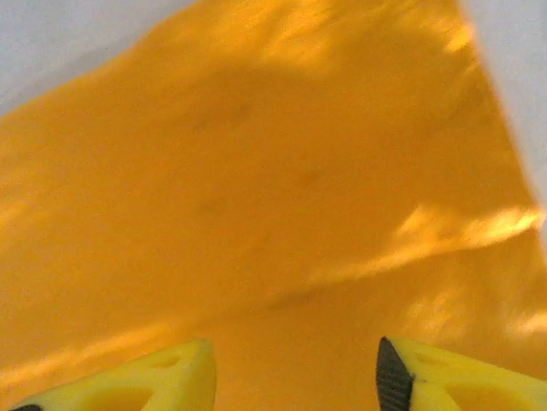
Range to the point at 519,290?
approximately 0.150 m
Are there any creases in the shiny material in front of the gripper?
Yes, it has visible creases that catch the light.
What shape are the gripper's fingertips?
They are wedge-shaped, tapering towards blunt tips.
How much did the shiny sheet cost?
Can't tell from the photo.
